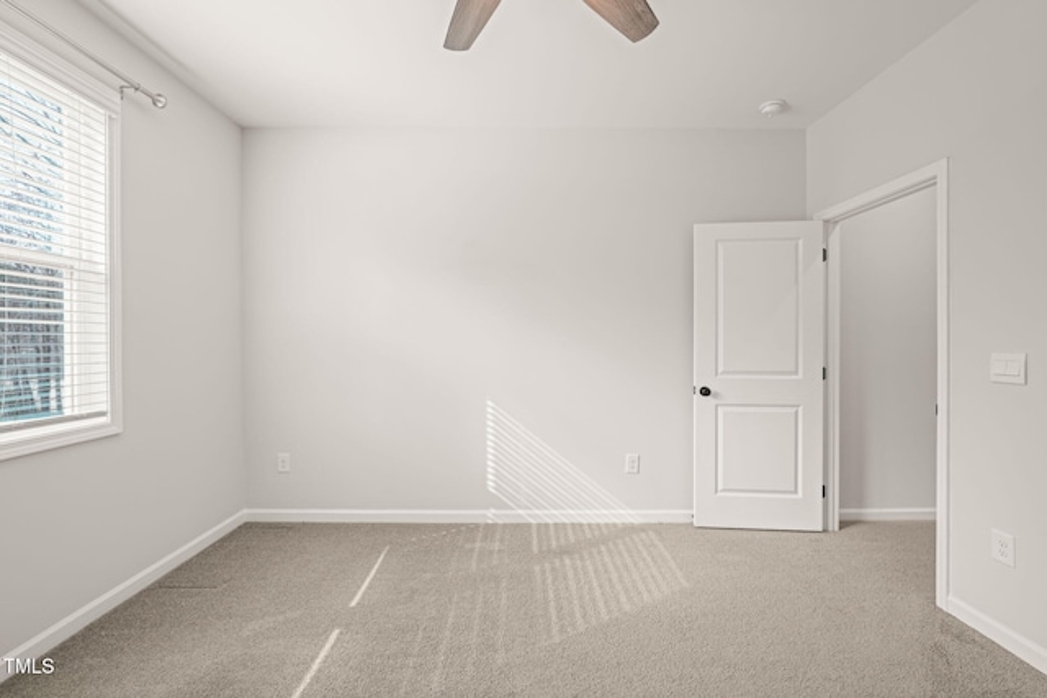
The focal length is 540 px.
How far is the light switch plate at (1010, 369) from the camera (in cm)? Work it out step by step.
Opposite edges: (989, 369), (1026, 369)
Real span ≈ 14.2 cm
Apparent span = 1026 − 989 = 37 px
Distance from the camera = focal length × real span / apparent span = 540 × 14.2 / 37 = 207.2 cm
